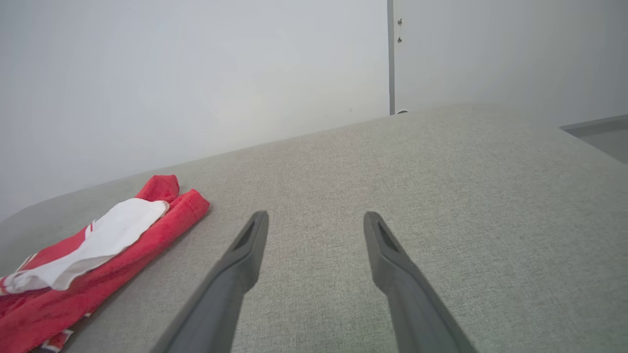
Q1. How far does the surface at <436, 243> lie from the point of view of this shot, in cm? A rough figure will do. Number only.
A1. 20

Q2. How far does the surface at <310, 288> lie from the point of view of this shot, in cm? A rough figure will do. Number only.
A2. 20

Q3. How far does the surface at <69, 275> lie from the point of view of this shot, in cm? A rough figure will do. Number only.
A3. 19

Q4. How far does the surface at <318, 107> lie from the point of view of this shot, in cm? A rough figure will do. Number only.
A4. 61

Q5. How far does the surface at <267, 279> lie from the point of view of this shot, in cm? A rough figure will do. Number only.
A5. 21

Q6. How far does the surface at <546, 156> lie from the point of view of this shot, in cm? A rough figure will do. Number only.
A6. 27

